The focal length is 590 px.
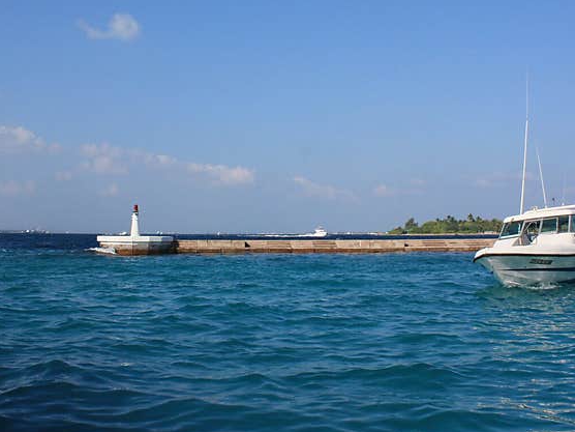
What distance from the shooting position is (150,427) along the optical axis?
746cm

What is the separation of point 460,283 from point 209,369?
70.2 ft

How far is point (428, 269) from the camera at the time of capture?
3990cm

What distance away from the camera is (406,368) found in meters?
10.6

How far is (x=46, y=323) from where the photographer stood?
16.2m

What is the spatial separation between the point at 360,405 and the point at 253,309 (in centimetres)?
1104

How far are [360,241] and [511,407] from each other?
194 ft

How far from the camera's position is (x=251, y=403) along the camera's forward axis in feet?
27.9

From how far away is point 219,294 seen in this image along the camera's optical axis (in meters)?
23.8

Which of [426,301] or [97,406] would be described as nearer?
[97,406]

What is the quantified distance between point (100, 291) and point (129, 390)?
17077 millimetres

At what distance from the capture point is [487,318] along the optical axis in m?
17.3

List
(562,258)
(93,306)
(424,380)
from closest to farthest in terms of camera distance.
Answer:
(424,380) → (93,306) → (562,258)

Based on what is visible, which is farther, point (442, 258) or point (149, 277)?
point (442, 258)

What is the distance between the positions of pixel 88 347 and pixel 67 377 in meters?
2.82

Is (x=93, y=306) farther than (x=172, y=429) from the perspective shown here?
Yes

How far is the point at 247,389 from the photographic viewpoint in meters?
9.31

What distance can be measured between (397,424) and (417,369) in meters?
3.16

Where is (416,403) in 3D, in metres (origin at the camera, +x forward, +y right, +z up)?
(8.44, 1.84, -2.67)

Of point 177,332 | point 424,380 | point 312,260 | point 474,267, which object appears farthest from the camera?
point 312,260

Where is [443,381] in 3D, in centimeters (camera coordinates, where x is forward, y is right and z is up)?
(973, 257, -273)

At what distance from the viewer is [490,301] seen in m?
21.5

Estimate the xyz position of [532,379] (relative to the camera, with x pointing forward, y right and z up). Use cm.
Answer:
(1004, 419, -280)
